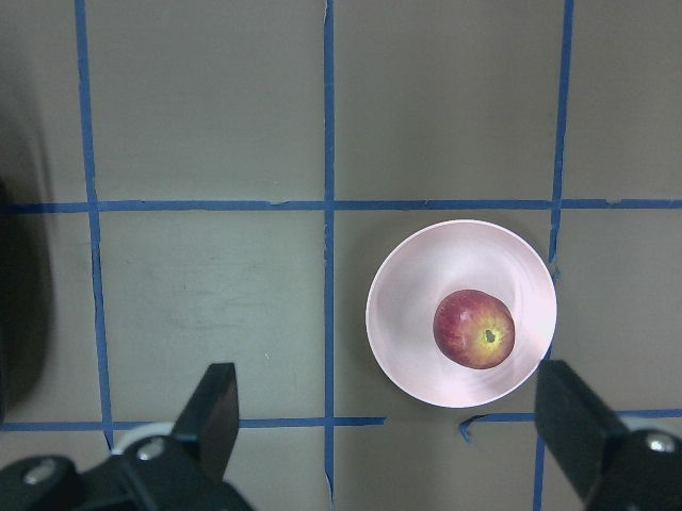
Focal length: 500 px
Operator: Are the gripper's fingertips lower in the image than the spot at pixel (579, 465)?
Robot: no
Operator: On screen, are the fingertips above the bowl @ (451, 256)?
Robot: no
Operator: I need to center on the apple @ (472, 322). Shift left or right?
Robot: right
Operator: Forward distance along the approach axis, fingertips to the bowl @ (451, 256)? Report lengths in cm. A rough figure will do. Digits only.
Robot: 36
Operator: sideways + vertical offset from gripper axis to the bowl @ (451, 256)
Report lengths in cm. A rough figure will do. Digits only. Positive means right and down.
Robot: [9, 4]
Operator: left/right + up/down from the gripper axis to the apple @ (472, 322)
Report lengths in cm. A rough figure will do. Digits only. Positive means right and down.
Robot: [10, 9]
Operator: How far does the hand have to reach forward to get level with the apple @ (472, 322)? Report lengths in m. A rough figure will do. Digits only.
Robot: 0.30
